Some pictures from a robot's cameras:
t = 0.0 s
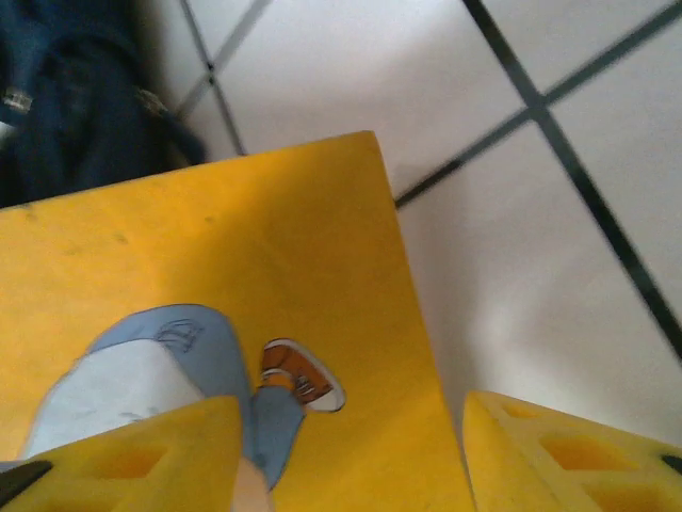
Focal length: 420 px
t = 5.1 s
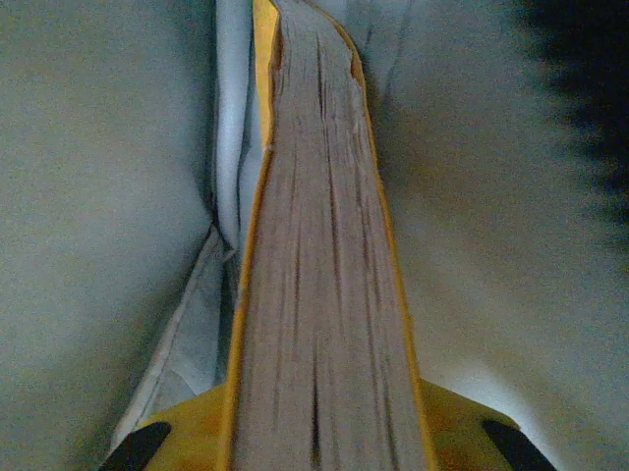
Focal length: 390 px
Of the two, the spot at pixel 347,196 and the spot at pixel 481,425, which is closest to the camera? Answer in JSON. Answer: {"answer": "spot at pixel 481,425"}
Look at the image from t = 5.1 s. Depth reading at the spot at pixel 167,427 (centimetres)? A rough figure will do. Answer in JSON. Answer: {"answer_cm": 6}
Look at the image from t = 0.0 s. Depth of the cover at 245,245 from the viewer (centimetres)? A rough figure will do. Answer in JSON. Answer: {"answer_cm": 10}
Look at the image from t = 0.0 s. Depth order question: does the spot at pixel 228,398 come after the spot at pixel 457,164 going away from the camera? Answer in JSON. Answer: {"answer": false}
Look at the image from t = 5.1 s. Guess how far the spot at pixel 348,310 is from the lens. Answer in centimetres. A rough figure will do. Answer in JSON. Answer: {"answer_cm": 7}
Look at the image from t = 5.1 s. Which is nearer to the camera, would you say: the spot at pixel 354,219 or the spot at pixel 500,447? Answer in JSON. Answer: {"answer": "spot at pixel 500,447"}
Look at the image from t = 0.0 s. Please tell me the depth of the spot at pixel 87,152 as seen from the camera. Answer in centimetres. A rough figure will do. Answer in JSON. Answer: {"answer_cm": 18}
